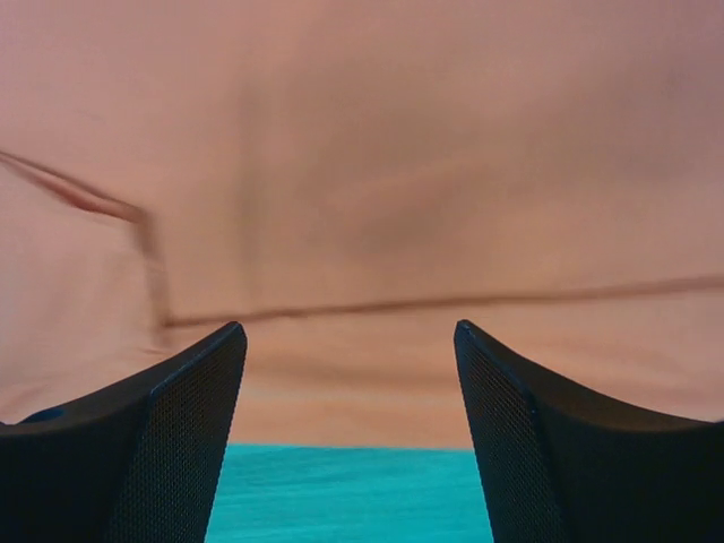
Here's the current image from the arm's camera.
Input: Find the distance between the spot at pixel (376, 379) and the camera. Report lengths in cm.
Output: 25.5 cm
Input: Distance of the spot at pixel (557, 91) relative to the spot at pixel (569, 58)? Report lengths in cm.
Output: 1.2 cm
Input: Tell me how far into the scene the spot at pixel (557, 91) sits, measured from the camera. Report lengths in cm.
Output: 17.8 cm
